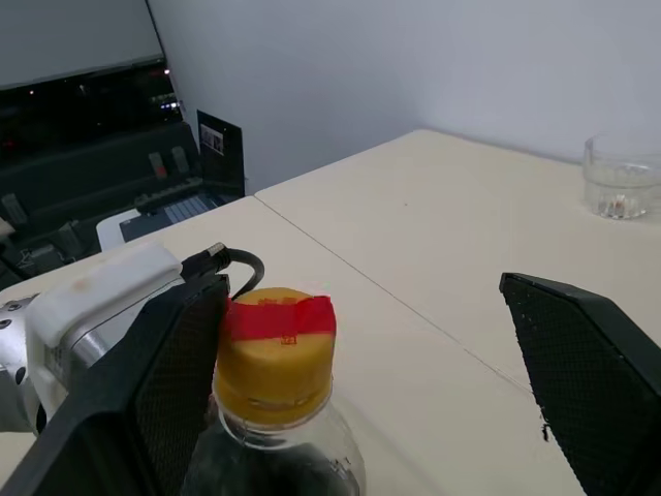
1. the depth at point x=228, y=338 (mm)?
approx. 90 mm
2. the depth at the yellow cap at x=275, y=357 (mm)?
approx. 93 mm
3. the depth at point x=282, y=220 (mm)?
approx. 588 mm
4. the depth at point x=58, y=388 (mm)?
approx. 127 mm
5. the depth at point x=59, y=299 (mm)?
approx. 125 mm
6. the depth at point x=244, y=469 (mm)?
approx. 106 mm
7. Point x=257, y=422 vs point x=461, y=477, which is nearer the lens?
point x=257, y=422
